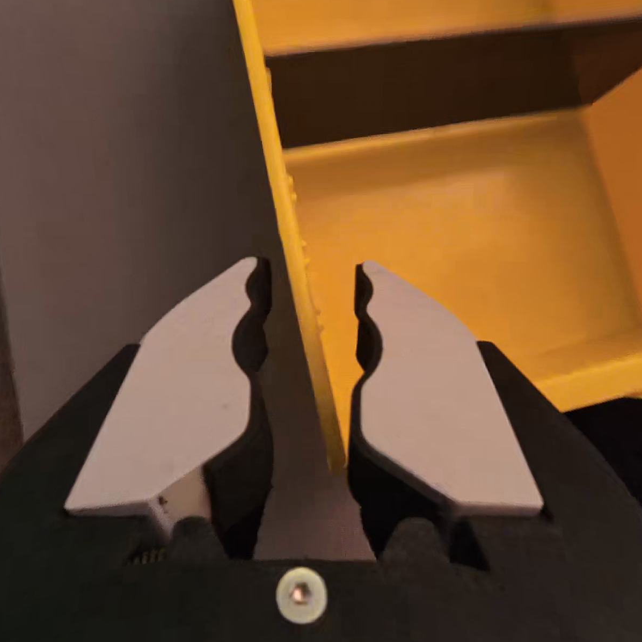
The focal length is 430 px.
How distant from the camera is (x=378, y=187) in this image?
0.22 meters

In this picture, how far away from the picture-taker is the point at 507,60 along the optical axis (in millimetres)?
172

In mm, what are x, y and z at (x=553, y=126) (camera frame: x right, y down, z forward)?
(131, -111, 239)

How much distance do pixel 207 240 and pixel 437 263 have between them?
0.12 metres

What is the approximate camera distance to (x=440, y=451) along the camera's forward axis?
0.237 feet

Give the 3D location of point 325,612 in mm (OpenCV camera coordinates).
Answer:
(1, 33, 51)

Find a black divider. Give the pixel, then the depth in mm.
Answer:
[469,80], 183 mm

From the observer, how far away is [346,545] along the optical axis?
0.21m

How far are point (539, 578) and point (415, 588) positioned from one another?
17mm

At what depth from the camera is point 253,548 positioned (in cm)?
20.9

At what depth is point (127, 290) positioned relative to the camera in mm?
212

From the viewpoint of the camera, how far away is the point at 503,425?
7.7 cm

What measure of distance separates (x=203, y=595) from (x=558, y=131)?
0.907 feet

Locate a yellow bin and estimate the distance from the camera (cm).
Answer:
(441, 253), 22.7 cm

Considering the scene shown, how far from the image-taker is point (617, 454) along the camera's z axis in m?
0.22
